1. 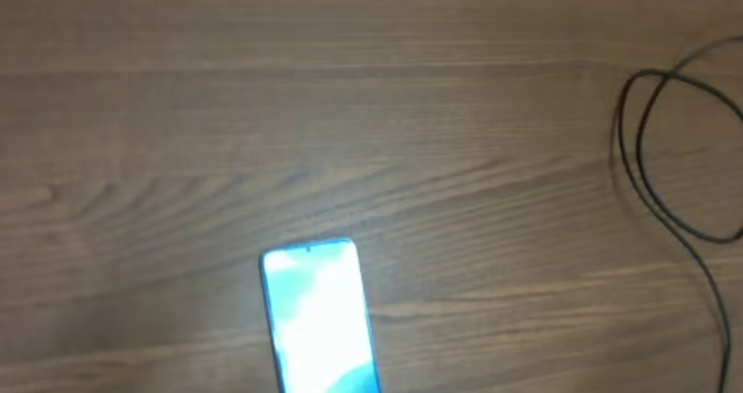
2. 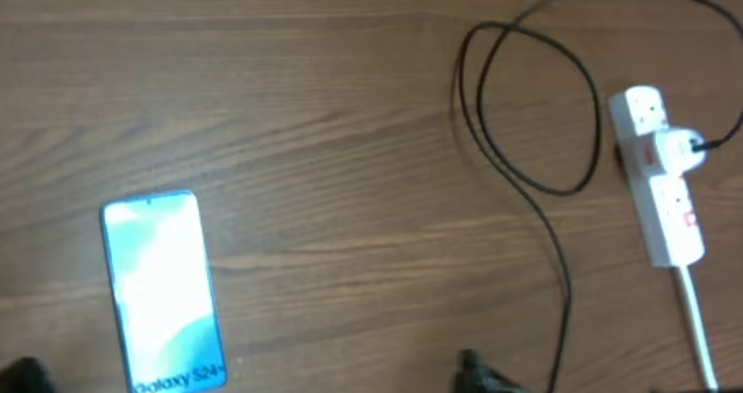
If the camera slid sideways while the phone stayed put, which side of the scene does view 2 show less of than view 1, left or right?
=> Left
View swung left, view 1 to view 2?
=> No
